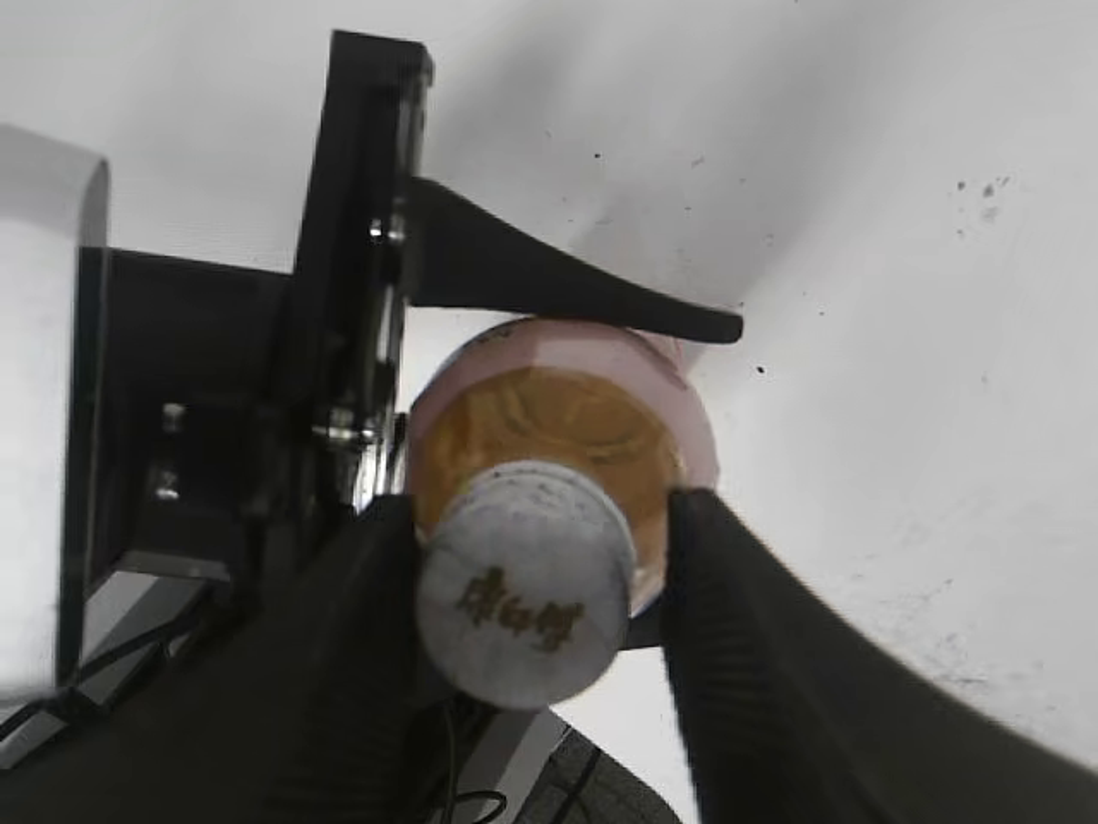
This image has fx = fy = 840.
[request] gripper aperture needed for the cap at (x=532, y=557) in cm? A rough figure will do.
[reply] 3 centimetres.
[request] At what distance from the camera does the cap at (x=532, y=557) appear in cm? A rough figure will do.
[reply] 11 centimetres.
